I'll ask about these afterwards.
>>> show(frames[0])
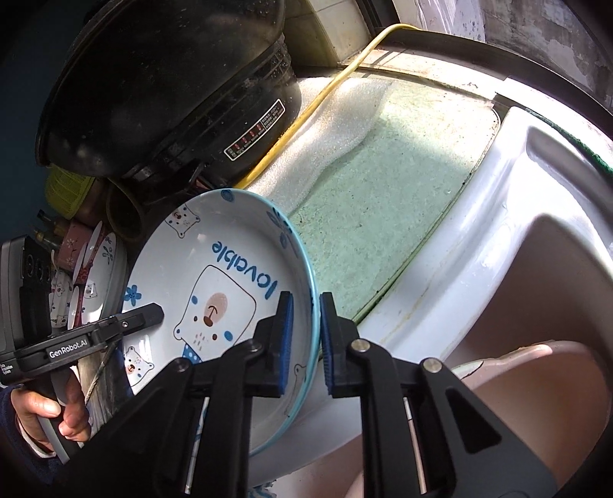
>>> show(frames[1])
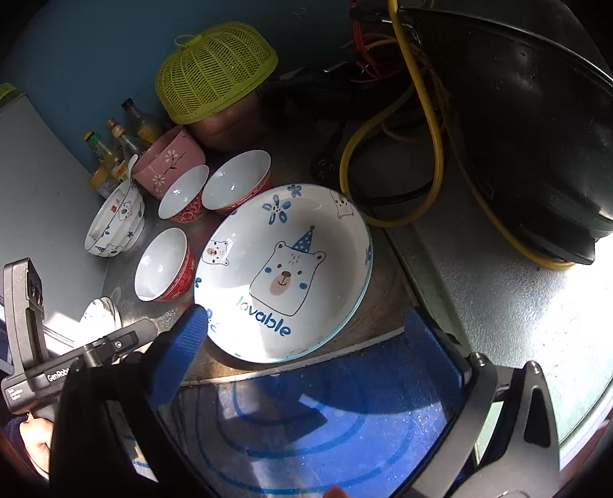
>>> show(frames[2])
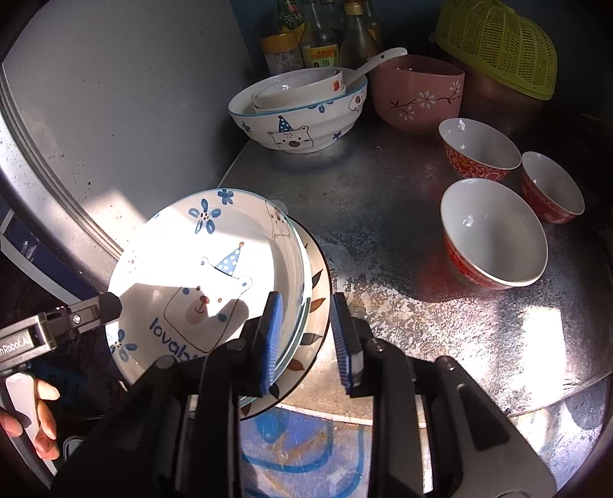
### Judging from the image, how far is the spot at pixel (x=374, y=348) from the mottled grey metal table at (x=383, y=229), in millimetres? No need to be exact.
151 millimetres

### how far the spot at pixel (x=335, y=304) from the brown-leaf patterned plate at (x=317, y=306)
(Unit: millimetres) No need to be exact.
40 millimetres

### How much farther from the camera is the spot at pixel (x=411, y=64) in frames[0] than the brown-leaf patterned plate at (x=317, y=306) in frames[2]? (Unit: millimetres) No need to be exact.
44 millimetres

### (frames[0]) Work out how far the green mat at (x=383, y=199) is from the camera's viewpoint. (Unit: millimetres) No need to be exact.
144 millimetres

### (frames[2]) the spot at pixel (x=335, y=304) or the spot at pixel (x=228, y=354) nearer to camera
the spot at pixel (x=228, y=354)

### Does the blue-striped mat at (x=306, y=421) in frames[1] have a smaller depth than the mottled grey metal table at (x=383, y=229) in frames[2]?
yep

